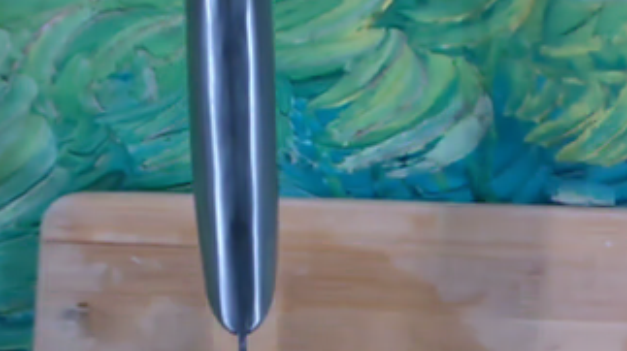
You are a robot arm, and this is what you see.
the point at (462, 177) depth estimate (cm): 33
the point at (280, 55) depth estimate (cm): 33
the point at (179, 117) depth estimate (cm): 33
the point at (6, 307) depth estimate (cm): 32
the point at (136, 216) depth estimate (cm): 31
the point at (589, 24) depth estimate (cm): 34
